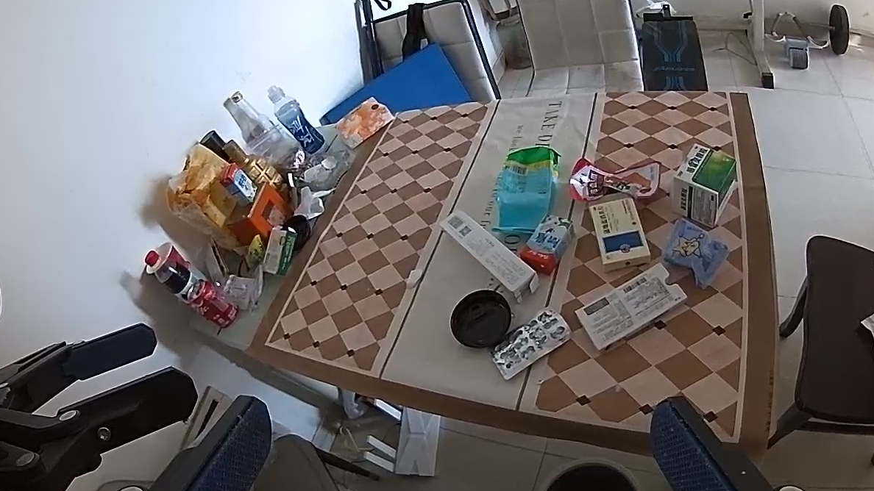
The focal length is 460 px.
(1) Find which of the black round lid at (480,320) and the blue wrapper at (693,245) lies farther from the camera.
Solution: black round lid
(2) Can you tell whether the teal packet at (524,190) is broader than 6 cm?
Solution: yes
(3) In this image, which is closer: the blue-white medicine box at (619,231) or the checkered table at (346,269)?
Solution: blue-white medicine box
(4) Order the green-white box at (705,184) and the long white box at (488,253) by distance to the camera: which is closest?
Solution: green-white box
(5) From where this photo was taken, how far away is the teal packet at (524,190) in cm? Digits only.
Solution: 73.4
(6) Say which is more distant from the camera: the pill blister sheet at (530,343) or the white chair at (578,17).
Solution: white chair
